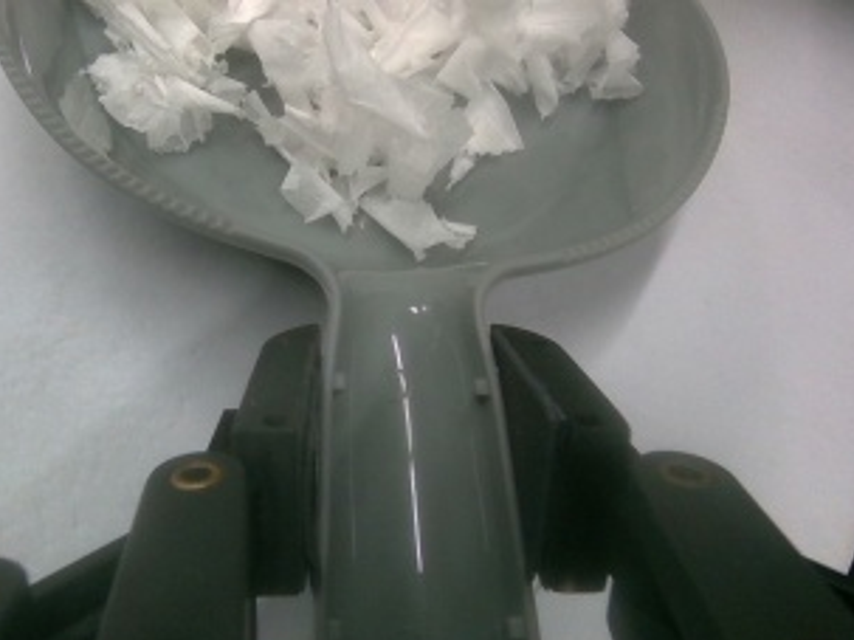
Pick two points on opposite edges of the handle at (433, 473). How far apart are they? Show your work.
Actual size: about 2.5 cm
Opposite edges: (322, 473), (508, 473)
Size in pixels = 508 - 322 = 186 px
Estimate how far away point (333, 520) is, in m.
0.079
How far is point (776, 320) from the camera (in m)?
0.160
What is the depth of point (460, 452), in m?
0.083
